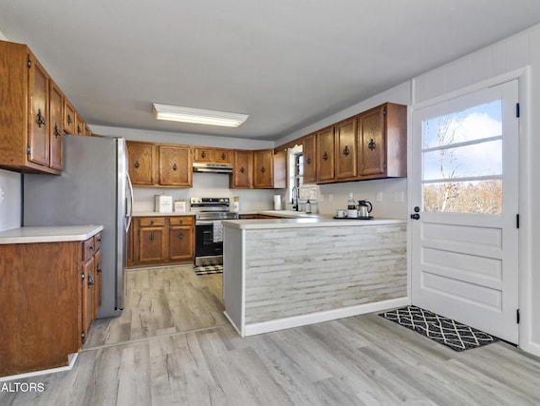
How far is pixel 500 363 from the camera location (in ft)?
6.78

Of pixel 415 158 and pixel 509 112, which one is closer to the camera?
pixel 509 112

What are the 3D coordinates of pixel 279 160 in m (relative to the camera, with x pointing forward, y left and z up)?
(5.82, -0.18, 0.85)

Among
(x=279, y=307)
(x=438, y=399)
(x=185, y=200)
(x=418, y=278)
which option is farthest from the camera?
(x=185, y=200)

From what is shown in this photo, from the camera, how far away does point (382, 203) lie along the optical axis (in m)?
3.54

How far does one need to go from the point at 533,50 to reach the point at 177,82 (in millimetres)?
3089

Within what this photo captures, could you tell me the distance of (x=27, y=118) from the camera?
6.12ft

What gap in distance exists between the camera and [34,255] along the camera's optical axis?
1.83 meters

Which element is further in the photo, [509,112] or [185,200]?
[185,200]

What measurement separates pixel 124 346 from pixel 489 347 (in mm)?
2814

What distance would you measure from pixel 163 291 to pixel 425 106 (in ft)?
11.9

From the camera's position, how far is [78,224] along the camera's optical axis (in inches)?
101

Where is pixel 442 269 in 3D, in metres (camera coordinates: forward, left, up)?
(2.87, -1.67, -0.64)

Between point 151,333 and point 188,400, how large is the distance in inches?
39.0

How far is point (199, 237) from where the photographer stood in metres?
5.06

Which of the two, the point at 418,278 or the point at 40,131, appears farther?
the point at 418,278

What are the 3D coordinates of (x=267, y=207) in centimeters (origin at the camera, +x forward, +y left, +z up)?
(633, 7, -10)

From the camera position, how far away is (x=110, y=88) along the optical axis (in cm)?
327

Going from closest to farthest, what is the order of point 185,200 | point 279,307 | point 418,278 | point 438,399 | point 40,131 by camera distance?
point 438,399, point 40,131, point 279,307, point 418,278, point 185,200

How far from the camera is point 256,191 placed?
6.22 m

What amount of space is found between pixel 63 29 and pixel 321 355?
3.09 metres

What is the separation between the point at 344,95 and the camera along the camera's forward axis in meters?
3.62

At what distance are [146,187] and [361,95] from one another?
3.95 metres
